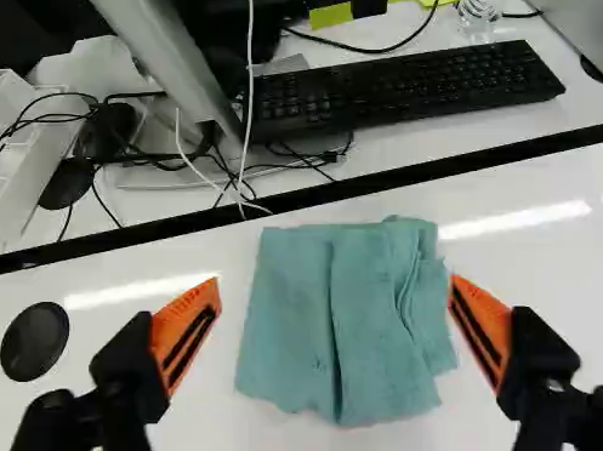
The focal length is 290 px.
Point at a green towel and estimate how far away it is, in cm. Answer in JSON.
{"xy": [343, 320], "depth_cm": 29.0}
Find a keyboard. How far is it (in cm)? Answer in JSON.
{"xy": [402, 86], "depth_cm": 40.0}
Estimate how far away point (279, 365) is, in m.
0.281
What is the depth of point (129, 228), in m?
0.382
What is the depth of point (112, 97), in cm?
44.0
